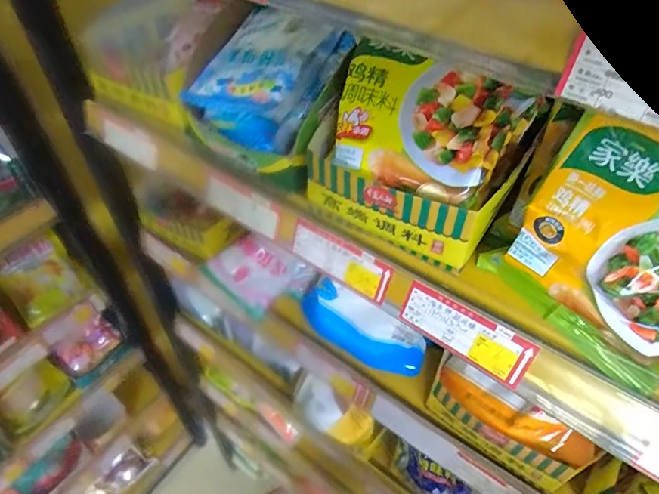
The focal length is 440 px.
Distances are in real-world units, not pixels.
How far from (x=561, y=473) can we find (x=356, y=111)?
13.61 inches

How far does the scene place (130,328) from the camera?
1.191 m

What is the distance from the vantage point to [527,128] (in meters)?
0.342

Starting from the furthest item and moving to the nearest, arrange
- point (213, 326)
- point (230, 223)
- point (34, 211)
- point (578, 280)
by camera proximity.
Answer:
point (213, 326), point (34, 211), point (230, 223), point (578, 280)

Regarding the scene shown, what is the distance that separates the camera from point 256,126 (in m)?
0.366

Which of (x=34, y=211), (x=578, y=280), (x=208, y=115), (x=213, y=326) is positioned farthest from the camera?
(x=213, y=326)

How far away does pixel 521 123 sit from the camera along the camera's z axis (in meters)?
0.340

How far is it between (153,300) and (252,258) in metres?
0.738

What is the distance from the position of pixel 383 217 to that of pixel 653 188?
6.33 inches

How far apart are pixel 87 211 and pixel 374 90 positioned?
0.799 m

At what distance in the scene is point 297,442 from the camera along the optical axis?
0.867 m

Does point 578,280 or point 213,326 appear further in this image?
point 213,326

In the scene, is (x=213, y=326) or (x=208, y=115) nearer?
(x=208, y=115)

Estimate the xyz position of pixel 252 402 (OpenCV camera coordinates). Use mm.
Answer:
(-156, 313, 888)

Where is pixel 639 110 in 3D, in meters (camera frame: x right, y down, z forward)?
(0.120, -0.053, 0.171)

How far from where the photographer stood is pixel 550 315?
0.297 m

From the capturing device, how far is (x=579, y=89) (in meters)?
0.179

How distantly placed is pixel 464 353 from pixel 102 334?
0.835 metres

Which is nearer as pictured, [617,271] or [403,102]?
[617,271]

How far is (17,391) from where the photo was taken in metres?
0.824

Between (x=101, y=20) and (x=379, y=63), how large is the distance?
1.034ft

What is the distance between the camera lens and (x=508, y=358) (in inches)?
11.95

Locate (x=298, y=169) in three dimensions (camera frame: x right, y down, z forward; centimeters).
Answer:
(-2.5, -6.4, 36.3)
